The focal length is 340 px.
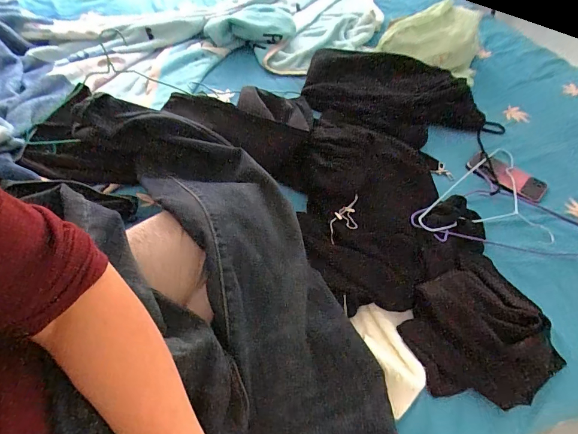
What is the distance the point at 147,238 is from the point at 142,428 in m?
0.260

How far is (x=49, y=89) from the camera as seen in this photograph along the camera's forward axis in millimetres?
816

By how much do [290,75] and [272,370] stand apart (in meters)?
0.896

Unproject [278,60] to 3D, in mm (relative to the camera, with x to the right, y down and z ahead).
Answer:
(-34, -525, 1131)

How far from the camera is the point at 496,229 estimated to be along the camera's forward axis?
0.644 meters

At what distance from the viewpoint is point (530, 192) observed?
737 millimetres

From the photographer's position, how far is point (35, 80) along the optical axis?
0.820 m

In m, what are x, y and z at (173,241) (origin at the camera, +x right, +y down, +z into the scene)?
(-0.164, 0.035, 0.481)

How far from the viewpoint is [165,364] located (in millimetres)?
304

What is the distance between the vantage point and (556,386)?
19.87 inches

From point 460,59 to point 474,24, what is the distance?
0.107m

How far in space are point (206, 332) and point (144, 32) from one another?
99.6 centimetres

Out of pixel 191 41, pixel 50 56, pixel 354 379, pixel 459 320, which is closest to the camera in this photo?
pixel 354 379

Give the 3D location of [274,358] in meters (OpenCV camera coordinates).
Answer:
(-0.019, 0.185, 0.440)

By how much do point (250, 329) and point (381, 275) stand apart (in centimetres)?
25.2

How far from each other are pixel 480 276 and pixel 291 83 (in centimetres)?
78.6

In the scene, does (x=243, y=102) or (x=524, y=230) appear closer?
(x=524, y=230)

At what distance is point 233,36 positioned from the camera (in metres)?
1.185

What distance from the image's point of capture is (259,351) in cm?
43.5

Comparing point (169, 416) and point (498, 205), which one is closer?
point (169, 416)

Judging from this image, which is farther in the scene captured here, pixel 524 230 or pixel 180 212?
pixel 524 230

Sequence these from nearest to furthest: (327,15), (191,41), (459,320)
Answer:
(459,320) → (191,41) → (327,15)

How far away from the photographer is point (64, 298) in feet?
0.811
